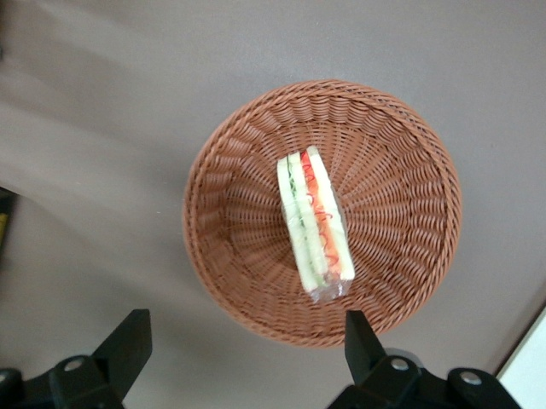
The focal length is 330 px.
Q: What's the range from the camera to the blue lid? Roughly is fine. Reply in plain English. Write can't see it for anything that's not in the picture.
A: can't see it
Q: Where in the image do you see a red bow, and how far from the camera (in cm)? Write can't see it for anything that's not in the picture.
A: can't see it
